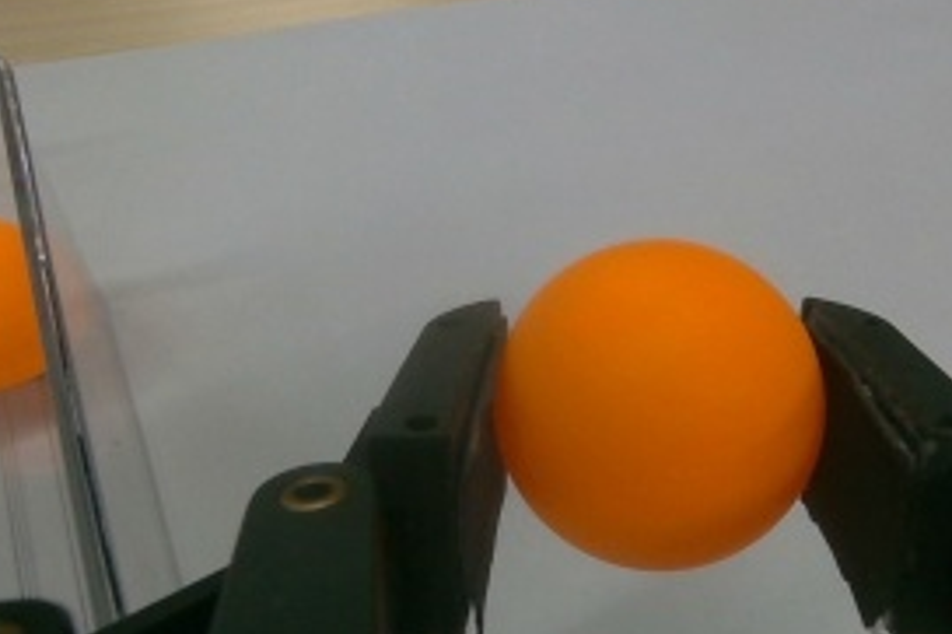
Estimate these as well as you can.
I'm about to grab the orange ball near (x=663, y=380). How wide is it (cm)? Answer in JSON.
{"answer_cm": 3.4}
